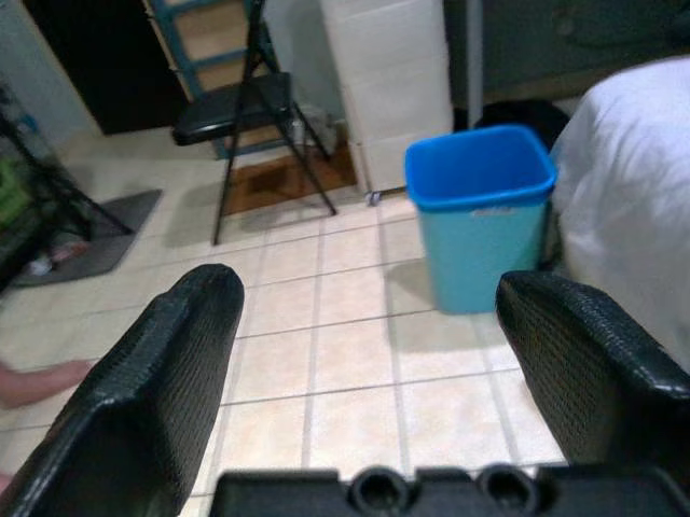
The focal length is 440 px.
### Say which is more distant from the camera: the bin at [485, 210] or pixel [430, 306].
pixel [430, 306]

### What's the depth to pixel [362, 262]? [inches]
48.9 inches

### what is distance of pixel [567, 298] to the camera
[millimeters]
77 millimeters

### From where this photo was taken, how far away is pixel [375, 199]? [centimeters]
143.8 centimeters

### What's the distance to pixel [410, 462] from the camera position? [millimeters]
793 millimeters

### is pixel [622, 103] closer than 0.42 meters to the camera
no

